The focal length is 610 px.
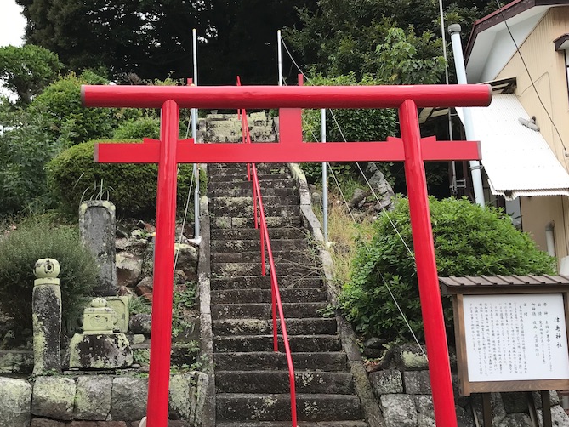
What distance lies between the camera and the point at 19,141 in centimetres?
970

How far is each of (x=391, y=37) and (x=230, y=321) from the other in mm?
8808

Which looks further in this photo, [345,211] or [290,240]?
[345,211]

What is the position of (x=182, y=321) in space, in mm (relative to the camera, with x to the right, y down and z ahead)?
(-1229, 1305, 7244)

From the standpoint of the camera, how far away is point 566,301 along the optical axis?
5.70 metres

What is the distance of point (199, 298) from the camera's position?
7.60m

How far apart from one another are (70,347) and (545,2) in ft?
28.9

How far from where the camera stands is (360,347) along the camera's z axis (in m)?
6.69

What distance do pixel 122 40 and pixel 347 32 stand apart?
28.2 feet

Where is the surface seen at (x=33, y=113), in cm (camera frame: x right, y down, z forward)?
(-483, -192, 1158)

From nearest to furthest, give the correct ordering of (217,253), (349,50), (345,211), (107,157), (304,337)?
(107,157)
(304,337)
(217,253)
(345,211)
(349,50)

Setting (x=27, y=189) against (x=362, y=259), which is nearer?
(x=362, y=259)

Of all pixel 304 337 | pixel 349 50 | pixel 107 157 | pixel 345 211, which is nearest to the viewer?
pixel 107 157

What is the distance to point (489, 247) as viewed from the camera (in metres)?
6.37

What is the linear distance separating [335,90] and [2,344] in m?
4.48

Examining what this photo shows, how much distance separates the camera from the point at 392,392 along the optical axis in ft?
19.3

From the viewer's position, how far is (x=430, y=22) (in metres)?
15.7

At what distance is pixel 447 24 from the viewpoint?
1519 centimetres

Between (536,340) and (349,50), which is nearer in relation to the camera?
(536,340)

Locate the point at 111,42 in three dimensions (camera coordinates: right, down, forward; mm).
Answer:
(-5886, -5823, 20796)

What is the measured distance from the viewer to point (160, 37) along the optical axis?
21.8 metres

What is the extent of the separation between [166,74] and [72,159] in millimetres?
14552

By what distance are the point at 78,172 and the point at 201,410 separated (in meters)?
4.39
